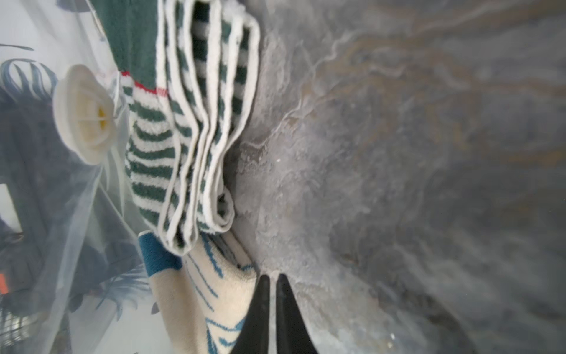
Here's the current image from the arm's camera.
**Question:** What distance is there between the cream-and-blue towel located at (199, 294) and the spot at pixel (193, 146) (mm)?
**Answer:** 155 mm

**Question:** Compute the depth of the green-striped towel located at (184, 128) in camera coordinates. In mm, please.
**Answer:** 123 mm

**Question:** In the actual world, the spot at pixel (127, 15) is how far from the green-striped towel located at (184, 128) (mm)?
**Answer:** 84 mm

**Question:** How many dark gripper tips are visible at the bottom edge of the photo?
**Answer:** Two

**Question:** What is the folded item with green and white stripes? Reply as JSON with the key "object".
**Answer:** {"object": "towel"}

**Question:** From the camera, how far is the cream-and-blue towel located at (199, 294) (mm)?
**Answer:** 202 mm

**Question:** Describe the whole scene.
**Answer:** Folded striped cloths lie on a mottled grey surface, one green and white and another cream and blue. To their left is something clear and shiny with a round cream-coloured piece on it. The dark tips of a gripper show at the bottom edge.

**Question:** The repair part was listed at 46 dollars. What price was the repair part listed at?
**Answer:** 46 dollars

